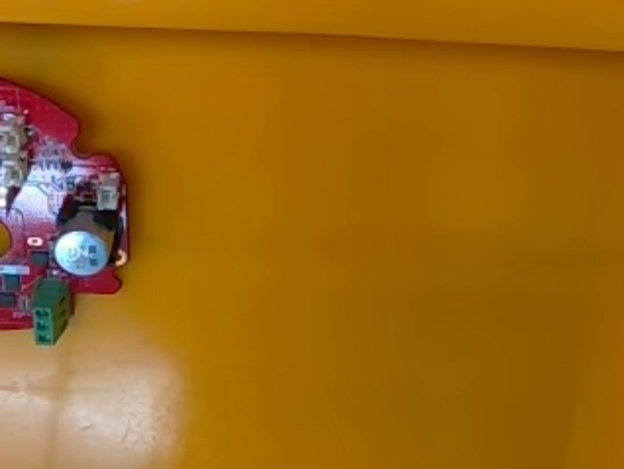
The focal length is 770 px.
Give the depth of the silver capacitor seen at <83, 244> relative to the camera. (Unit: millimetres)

Approx. 220 mm

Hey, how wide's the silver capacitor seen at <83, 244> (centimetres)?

Approx. 1.8 cm

